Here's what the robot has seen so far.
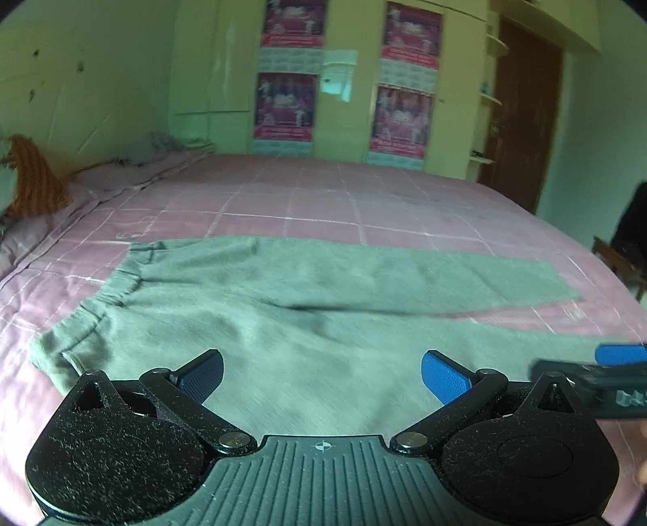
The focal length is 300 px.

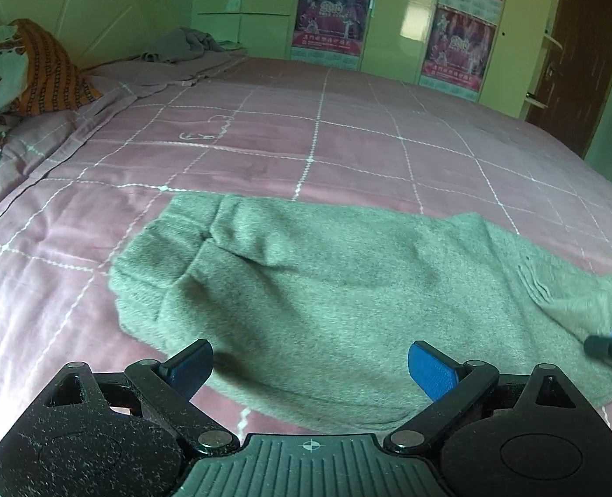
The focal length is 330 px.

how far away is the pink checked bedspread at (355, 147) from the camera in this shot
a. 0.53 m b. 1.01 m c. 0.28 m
a. 0.53 m
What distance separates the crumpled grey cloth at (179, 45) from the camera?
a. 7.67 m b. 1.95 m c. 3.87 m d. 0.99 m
d. 0.99 m
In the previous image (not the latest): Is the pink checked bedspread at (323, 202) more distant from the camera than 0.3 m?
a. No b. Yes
b. Yes
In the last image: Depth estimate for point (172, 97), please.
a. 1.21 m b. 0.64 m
b. 0.64 m
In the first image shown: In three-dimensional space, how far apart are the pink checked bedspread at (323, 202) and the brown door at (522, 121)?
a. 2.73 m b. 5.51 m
a. 2.73 m
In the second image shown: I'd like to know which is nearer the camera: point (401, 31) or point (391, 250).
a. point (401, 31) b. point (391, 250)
b. point (391, 250)
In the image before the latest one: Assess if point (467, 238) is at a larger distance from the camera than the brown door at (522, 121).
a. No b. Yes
a. No
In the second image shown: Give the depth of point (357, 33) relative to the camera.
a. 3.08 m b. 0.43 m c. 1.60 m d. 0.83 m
c. 1.60 m
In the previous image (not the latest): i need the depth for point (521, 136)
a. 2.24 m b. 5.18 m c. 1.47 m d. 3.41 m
a. 2.24 m
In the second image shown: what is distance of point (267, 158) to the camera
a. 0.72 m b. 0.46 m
b. 0.46 m
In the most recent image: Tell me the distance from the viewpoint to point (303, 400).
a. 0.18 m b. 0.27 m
a. 0.18 m
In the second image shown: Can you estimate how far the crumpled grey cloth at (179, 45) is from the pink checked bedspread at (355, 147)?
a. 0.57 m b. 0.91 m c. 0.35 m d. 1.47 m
b. 0.91 m
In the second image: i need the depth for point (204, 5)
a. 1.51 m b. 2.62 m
a. 1.51 m
